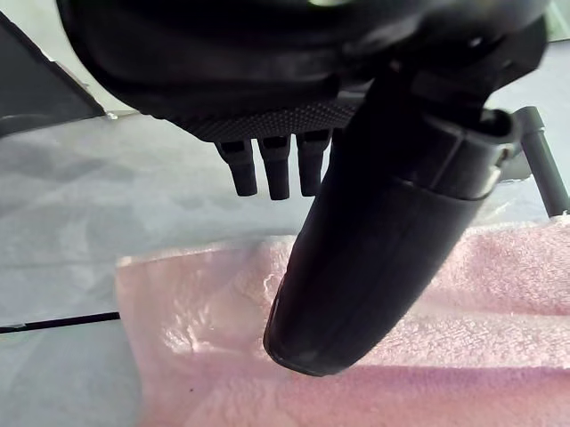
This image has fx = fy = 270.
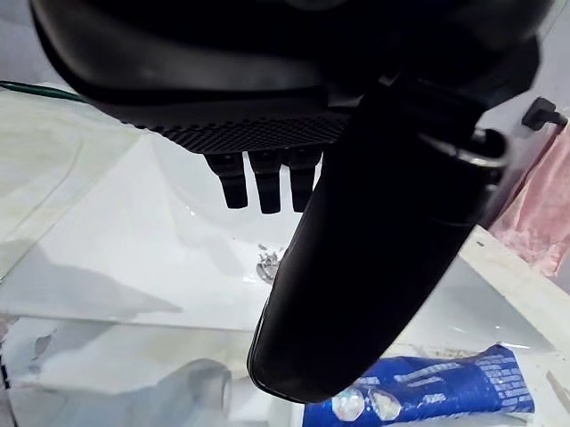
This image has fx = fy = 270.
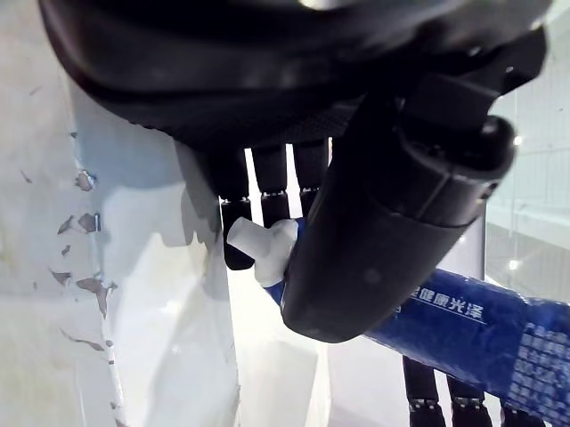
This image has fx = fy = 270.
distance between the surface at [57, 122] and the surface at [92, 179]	0.015 meters.
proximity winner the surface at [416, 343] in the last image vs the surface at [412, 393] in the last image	The surface at [416, 343] in the last image.
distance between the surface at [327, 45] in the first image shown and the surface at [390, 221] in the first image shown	0.032 meters.
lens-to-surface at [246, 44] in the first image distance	0.044 meters.
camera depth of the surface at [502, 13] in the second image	0.038 meters.
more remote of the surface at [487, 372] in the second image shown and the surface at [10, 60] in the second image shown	The surface at [10, 60] in the second image shown.
